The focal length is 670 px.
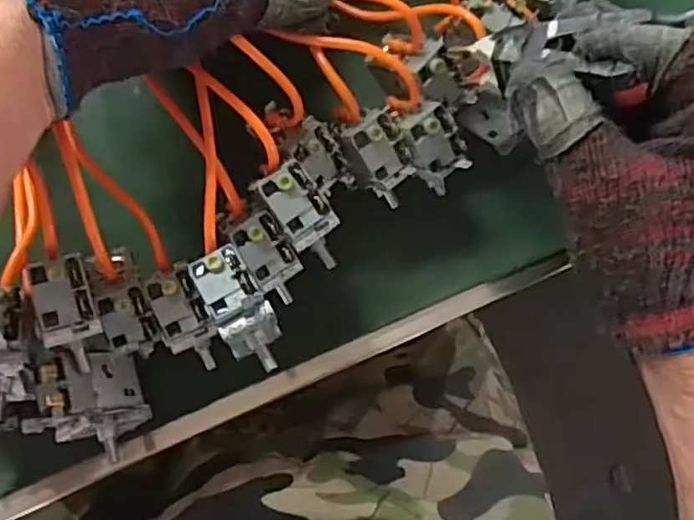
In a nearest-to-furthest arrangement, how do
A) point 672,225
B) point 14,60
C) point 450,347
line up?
point 14,60 → point 672,225 → point 450,347

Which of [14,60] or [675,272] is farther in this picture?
[675,272]

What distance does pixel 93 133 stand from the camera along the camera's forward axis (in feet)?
1.204

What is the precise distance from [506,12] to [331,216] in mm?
139

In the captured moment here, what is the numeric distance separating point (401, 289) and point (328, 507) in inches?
4.90

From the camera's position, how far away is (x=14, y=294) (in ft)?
0.976

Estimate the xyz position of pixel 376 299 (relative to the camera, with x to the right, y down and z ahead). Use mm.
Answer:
(16, 21, 364)

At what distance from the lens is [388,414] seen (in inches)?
16.46

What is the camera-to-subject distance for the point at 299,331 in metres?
0.353

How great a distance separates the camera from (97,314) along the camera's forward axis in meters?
0.299

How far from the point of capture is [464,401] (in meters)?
0.432

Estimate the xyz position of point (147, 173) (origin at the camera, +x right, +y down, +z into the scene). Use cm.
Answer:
(-11.6, -5.0, 38.7)

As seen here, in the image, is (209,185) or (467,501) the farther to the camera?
(467,501)

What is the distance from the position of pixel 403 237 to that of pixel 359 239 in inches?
0.96

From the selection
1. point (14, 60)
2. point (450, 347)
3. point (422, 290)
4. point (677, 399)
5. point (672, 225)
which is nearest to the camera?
point (14, 60)

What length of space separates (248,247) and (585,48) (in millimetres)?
169

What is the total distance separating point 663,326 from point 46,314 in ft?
0.859

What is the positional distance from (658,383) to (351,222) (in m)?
0.167

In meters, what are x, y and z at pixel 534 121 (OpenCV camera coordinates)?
(0.079, -0.058, 0.285)

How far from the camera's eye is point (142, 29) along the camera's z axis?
0.872ft

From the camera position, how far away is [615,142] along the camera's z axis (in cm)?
27.6

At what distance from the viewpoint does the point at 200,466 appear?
39.6 centimetres
